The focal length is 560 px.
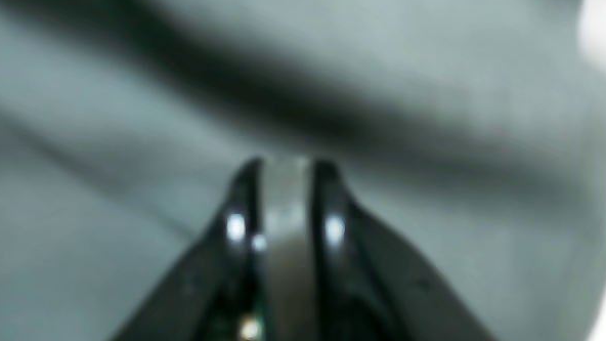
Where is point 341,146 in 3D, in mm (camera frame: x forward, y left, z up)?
(142, -10, 5)

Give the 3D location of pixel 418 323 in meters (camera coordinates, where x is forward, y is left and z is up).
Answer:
(0.071, -0.015, -0.020)

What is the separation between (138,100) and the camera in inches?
5.67

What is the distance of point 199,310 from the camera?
76 mm

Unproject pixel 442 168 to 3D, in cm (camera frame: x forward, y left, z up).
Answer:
(13.9, -3.4, 0.0)

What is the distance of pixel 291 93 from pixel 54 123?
59 mm

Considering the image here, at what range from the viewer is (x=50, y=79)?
0.469 ft

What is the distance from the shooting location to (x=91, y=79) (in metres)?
0.144

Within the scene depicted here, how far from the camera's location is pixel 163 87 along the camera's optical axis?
0.473 ft

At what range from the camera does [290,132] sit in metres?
0.143

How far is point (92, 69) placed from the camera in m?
0.145

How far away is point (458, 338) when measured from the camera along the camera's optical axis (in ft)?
0.225

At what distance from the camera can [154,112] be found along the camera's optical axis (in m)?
0.143

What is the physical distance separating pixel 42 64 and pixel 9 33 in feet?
0.035
